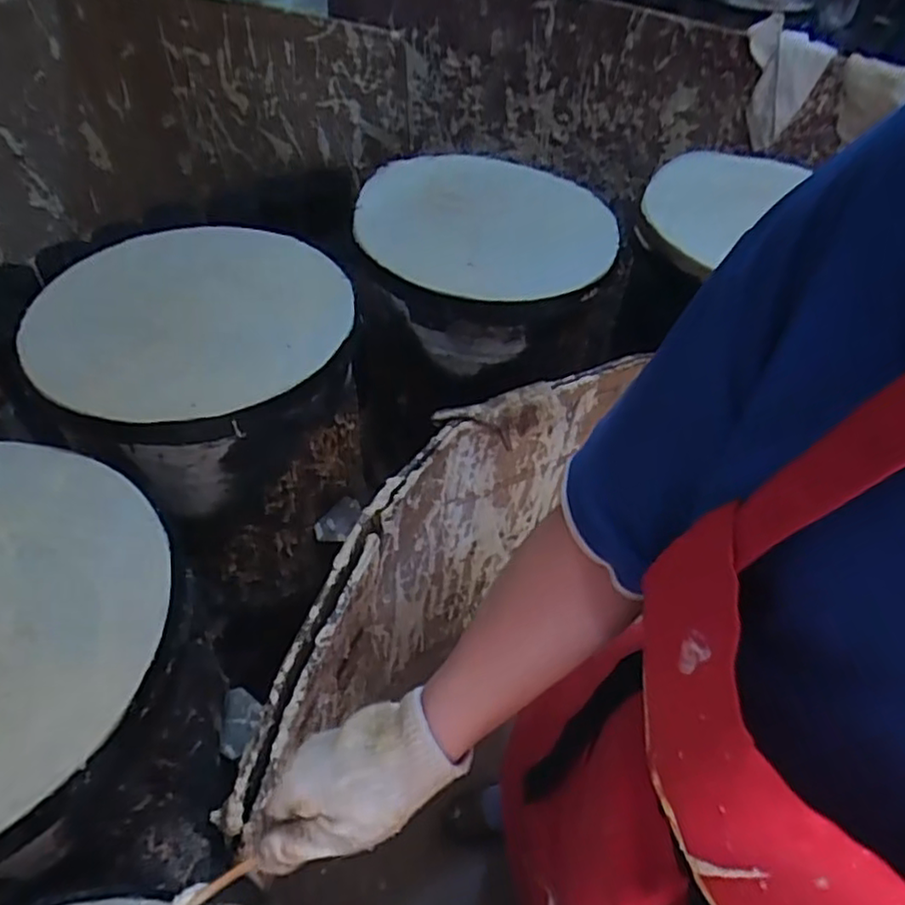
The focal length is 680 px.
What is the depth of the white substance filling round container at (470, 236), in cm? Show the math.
Edges: (356, 201), (616, 258)
Physical size ≈ 39.7 cm
Apparent size = sqrt((616 - 356)^2 + (258 - 201)^2) = 266 px
Distance = focal length * physical size / apparent size = 680 * 39.7 / 266 = 101.5 cm
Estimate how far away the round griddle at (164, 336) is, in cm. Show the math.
Edges: (16, 349), (354, 301)
Physical size ≈ 42.2 cm
Apparent size = sqrt((354 - 16)^2 + (349 - 301)^2) = 341 px
Distance = focal length * physical size / apparent size = 680 * 42.2 / 341 = 84.2 cm
